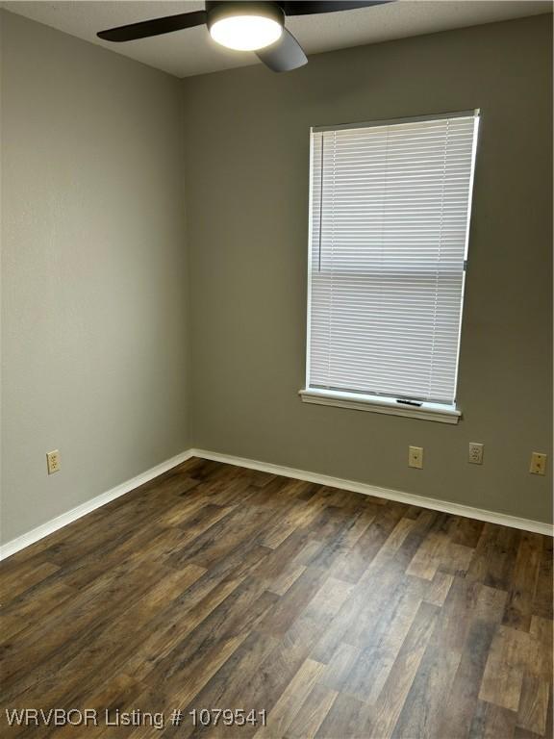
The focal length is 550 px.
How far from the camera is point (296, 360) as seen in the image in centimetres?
351

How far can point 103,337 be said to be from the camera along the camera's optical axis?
3.17 meters

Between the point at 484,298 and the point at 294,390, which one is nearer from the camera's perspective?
the point at 484,298

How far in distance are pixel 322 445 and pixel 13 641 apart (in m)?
1.99

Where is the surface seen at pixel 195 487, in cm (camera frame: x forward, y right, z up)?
(349, -52, -75)

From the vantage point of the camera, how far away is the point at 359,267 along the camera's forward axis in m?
3.22

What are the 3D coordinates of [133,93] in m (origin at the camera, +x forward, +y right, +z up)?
(3.19, -0.83, 1.60)

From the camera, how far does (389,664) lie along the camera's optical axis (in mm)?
2020

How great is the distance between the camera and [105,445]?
3268 mm

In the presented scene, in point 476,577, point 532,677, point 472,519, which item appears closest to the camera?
point 532,677

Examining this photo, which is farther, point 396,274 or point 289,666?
point 396,274

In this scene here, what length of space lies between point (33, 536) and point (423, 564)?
6.49 ft

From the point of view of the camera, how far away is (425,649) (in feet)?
6.86

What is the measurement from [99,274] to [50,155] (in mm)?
654

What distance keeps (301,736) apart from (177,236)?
2.91 meters

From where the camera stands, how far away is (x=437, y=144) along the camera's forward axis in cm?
288

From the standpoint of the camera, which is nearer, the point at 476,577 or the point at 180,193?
the point at 476,577

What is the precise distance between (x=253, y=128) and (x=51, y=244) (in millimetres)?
1430

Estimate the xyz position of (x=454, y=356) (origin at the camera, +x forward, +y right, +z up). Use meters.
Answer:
(3.03, 0.98, 0.07)

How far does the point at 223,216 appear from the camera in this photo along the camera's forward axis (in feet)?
11.7

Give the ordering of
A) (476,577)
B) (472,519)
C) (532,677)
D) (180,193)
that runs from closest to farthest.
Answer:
1. (532,677)
2. (476,577)
3. (472,519)
4. (180,193)

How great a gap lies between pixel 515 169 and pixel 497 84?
42 cm

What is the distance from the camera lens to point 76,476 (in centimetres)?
310
